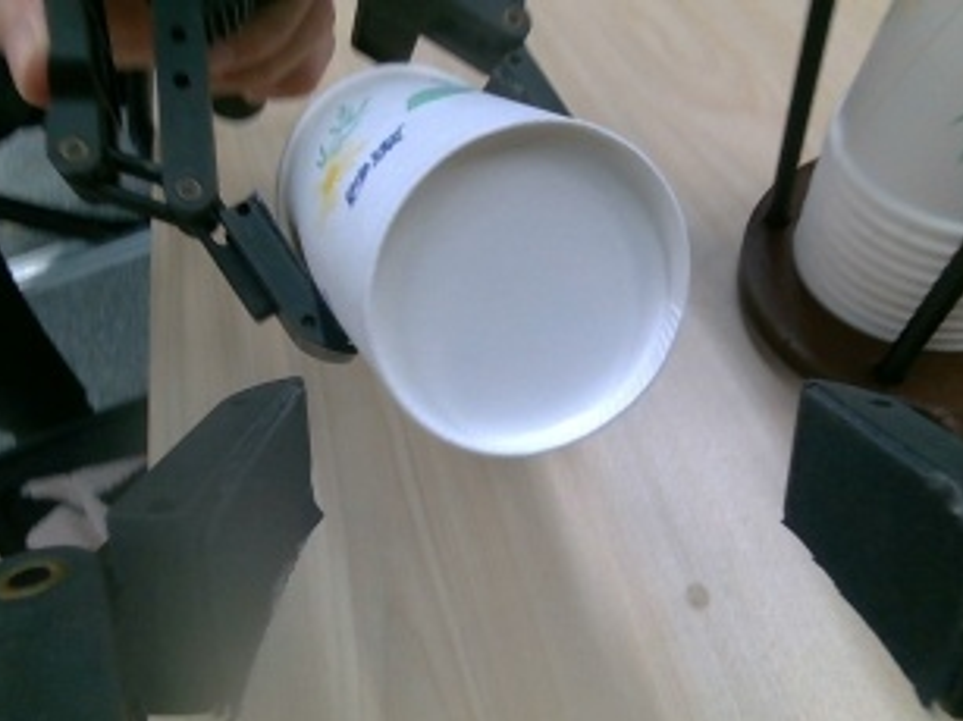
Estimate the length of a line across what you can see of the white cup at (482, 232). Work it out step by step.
Real span ≈ 4.8 cm
Edges: (418, 417), (527, 107)
Span in the image = √((527 − 418)² + (417 − 107)²) = 329 px
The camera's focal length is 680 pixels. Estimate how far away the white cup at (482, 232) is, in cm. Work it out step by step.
Depth = focal length × real span ÷ span in the image = 680 × 4.8 ÷ 329 = 9.9 cm
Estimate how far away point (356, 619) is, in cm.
18.9
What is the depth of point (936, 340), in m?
0.186
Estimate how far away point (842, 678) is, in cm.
16.2
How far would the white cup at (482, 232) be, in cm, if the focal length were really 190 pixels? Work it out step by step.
Depth = focal length × real span ÷ span in the image = 190 × 4.8 ÷ 329 = 2.8 cm
